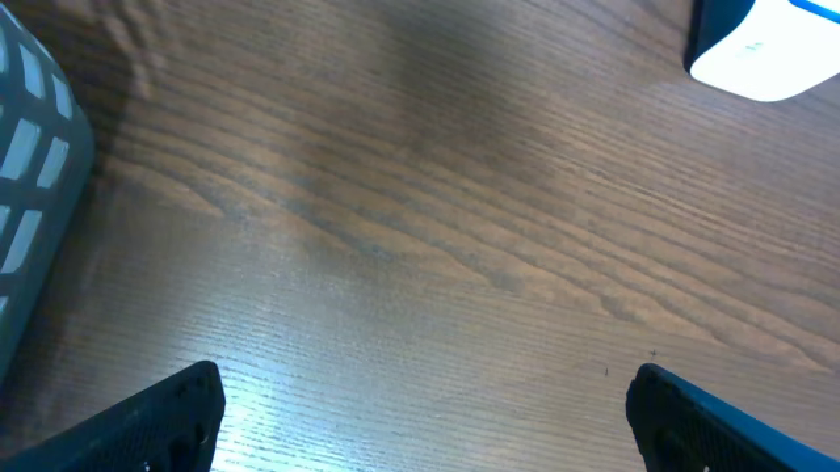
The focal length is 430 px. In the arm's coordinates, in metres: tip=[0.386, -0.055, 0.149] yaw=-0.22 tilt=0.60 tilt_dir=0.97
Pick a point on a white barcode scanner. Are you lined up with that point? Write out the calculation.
White barcode scanner: at (763, 54)
Spot straight below the gripper: (355, 319)
Gap right in the picture ≈ 0.257 m
Gap up in the picture ≈ 0.173 m
Picture right, in the arm's axes = (cos(yaw), sin(yaw)) = (cos(-0.22), sin(-0.22)) = (0.976, -0.218)
Picture up, in the arm's axes = (-sin(yaw), cos(yaw)) = (0.218, 0.976)
Move = gap right · picture right + gap up · picture up = 0.257 · (0.976, -0.218) + 0.173 · (0.218, 0.976) = (0.289, 0.113) m
Target = tip + move = (0.386, -0.055) + (0.289, 0.113) = (0.675, 0.058) m
Distance to move = √(0.289² + 0.113²) = 0.310 m
Lined up (within 0.02 m)? 0.310 ≥ 0.02, so no
